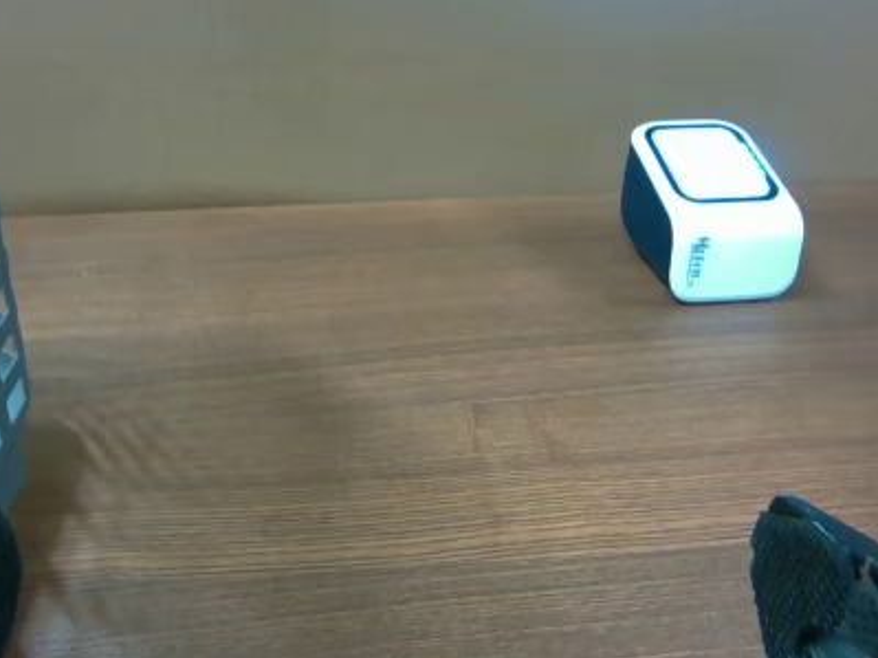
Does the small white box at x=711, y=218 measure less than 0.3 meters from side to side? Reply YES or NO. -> YES.
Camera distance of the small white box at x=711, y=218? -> The small white box at x=711, y=218 sits about 17.7 inches away.
